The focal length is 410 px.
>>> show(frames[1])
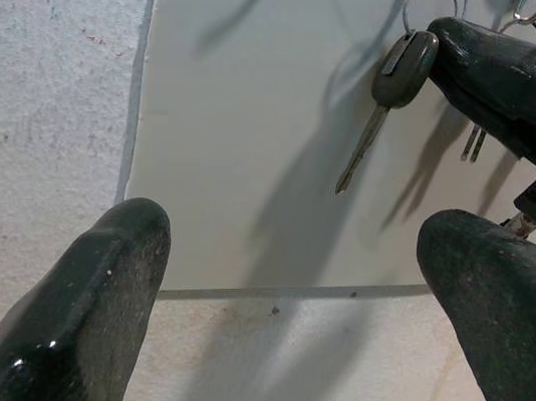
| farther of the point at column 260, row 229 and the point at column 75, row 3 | point at column 260, row 229 |
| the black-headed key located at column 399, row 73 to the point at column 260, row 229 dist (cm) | 9.8 |
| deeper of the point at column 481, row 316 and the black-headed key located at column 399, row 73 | black-headed key located at column 399, row 73 |
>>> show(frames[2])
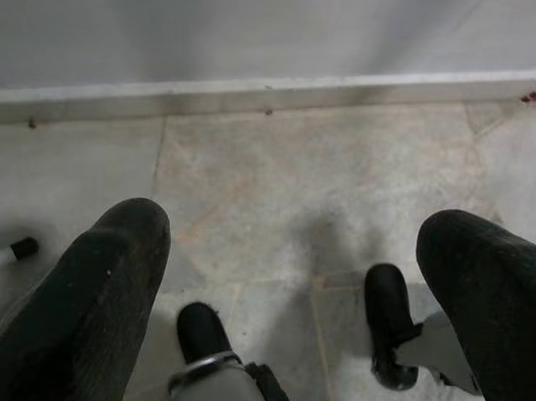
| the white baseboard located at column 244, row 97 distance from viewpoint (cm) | 65.5 |
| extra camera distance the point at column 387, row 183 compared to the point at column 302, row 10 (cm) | 25.7 |
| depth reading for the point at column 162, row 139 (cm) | 68.9 |
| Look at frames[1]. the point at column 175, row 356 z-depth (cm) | 22.7 |
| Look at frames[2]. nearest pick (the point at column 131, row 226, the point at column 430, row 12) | point at column 131, row 226 |
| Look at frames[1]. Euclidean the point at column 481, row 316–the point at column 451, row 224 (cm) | 2.3 |
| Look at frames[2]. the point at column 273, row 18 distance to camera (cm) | 47.3 |
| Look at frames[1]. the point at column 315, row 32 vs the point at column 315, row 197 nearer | point at column 315, row 32 |
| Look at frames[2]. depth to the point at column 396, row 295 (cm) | 65.3 |
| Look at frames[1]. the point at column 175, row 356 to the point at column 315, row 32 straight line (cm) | 18.1 |
